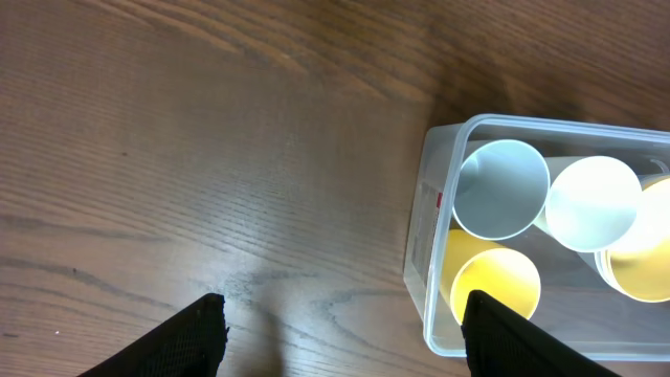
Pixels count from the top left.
The Euclidean distance from the gripper fingertips to the yellow cup at (487, 267) is twenty-two centimetres.
